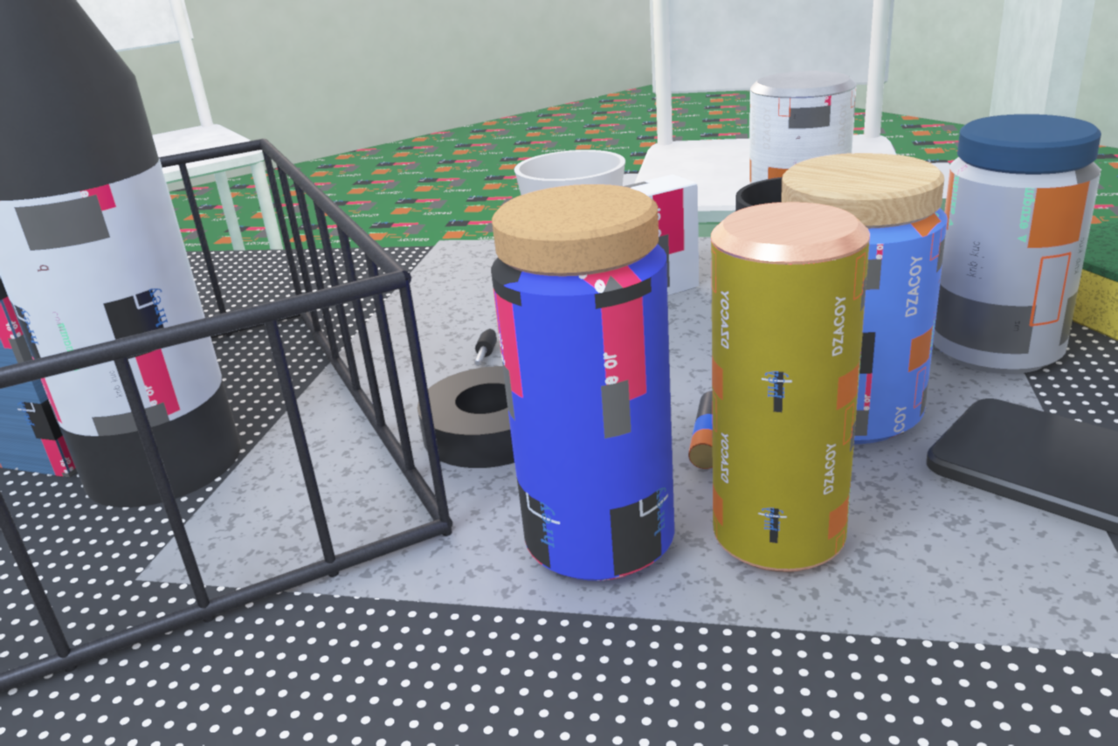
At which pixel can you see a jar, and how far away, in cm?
(587, 376), 31.1 cm

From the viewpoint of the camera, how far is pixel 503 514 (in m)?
0.404

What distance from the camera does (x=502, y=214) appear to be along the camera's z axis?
0.315 meters

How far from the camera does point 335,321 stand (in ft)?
2.010

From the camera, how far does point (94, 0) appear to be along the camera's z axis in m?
2.080

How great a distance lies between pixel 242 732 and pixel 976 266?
38.8 cm

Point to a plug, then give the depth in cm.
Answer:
(485, 345), 54.2 cm

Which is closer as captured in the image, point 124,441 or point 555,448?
point 555,448

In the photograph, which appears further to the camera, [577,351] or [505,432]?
[505,432]

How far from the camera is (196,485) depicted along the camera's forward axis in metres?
0.442

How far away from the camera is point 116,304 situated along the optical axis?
1.286ft

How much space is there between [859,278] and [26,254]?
12.86 inches

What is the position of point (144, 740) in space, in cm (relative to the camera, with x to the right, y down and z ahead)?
(-14.0, 12.4, 30.8)

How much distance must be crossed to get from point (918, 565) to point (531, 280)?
0.615ft

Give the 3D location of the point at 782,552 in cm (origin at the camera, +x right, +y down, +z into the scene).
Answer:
(8.4, 6.8, 34.6)

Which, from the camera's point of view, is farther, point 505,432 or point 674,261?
point 674,261

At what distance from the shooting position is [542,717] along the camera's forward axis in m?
0.303

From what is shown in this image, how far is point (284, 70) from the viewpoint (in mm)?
3676

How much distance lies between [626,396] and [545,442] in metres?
0.035
